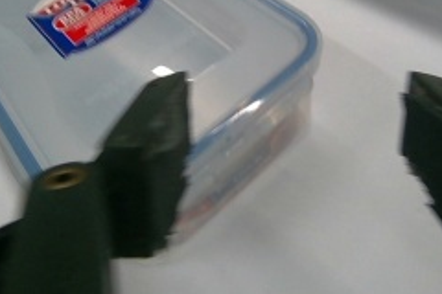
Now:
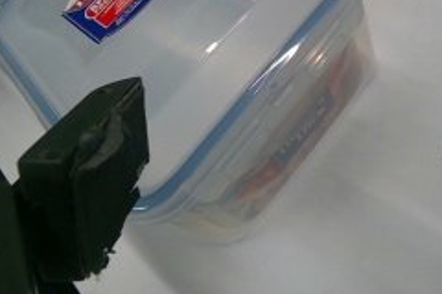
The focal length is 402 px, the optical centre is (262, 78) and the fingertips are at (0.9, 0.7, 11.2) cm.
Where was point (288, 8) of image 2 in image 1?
[253, 68]
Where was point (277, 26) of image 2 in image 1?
[242, 82]
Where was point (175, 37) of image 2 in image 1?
[145, 71]
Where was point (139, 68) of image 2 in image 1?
[104, 93]
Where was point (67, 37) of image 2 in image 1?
[30, 43]
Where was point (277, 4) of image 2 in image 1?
[244, 62]
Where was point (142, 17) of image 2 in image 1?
[113, 44]
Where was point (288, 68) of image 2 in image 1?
[244, 123]
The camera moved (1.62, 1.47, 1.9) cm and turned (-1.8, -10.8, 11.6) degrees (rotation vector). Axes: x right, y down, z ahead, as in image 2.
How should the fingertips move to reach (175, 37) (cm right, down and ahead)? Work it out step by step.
Match in image 1: (145, 71)
Lens distortion: small
With the camera's turn undone = (145, 71) rotated by (1.8, 10.8, -11.6) degrees = (223, 74)
Disparity in x = 223 - 175 = 48 px
Pixels from centre = 223 - 262 = -39 px
Depth = (focal length · move right - pixels from centre · move ahead) / disparity = (402 · 1.62 - (-39) · 1.9) / 48 = (651.24 - (-74.1)) / 48 = 725.34 / 48 = 15.1 cm
Right of the camera = (x - centre x) · depth / focal length = (175 - 262) · 15.1 / 402 = -3.3 cm
Down from the camera = (y - centre y) · depth / focal length = (37 - 78) · 15.1 / 402 = -1.5 cm
From the fingertips = (right, down, depth) - fingertips = (-3.3, -1.5, 15.1) - (0.9, 0.7, 11.2) = (-4.2, -2.2, 3.9) cm
Is that point where the fingertips would close? no
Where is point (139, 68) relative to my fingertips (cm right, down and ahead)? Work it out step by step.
Match in image 1: (104, 93)
Lens distortion: small
With the camera's turn undone = (104, 93) rotated by (1.8, 10.8, -11.6) degrees = (191, 102)
Disparity in x = 191 - 139 = 52 px
Pixels from centre = 191 - 262 = -71 px
Depth = (focal length · move right - pixels from centre · move ahead) / disparity = (402 · 1.62 - (-71) · 1.9) / 52 = (651.24 - (-134.9)) / 52 = 786.14 / 52 = 15.1 cm
Right of the camera = (x - centre x) · depth / focal length = (139 - 262) · 15.1 / 402 = -4.6 cm
Down from the camera = (y - centre y) · depth / focal length = (68 - 78) · 15.1 / 402 = -0.4 cm
From the fingertips = (right, down, depth) - fingertips = (-4.6, -0.4, 15.1) - (0.9, 0.7, 11.2) = (-5.5, -1.1, 3.9) cm
Is that point where the fingertips would close? no
